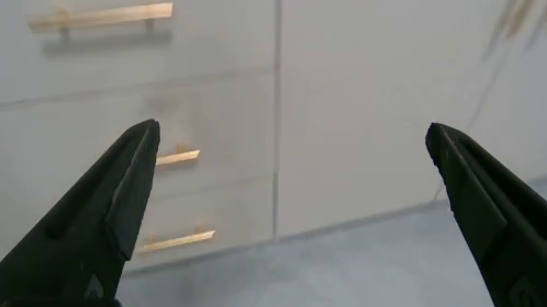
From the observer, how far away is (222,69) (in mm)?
532

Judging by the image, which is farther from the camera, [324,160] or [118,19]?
[324,160]

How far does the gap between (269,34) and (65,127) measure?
0.331 meters

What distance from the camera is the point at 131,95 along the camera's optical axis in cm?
51.6

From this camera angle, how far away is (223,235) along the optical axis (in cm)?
83.1

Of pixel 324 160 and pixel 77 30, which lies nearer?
pixel 77 30

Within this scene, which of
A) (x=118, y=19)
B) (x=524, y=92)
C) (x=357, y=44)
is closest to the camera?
(x=118, y=19)

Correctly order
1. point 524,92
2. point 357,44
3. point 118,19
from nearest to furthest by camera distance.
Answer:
point 118,19, point 357,44, point 524,92

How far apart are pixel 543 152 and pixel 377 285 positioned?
0.605 metres

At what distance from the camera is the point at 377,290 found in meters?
0.888

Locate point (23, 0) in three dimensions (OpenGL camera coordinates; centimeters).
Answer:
(-28.4, 17.4, -39.2)

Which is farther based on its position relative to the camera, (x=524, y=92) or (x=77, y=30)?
(x=524, y=92)

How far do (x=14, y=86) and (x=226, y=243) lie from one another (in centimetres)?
55.7

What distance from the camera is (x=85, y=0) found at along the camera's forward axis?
412mm

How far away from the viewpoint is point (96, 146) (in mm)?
556

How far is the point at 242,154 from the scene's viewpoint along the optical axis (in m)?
0.655

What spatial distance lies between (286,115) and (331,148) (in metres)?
0.143

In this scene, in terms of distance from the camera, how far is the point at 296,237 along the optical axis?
3.184 feet

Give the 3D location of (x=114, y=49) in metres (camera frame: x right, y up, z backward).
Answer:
(-0.210, 0.138, -0.464)

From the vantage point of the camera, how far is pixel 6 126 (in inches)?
19.37

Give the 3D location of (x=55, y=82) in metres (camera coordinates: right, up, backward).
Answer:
(-0.293, 0.095, -0.470)

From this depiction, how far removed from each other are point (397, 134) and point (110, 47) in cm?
56.1

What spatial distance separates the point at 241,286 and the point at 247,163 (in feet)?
1.216
